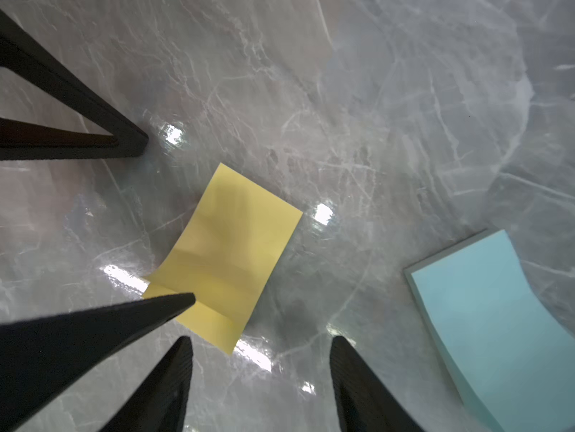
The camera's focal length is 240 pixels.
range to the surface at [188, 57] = 0.135 m.
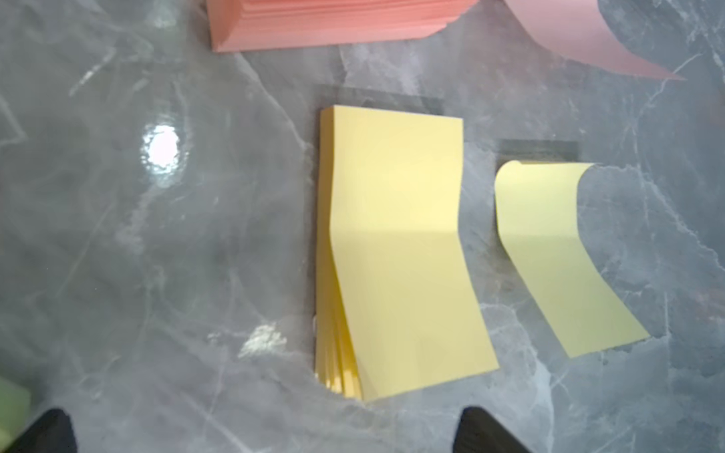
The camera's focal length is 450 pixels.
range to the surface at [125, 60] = 0.097 m.
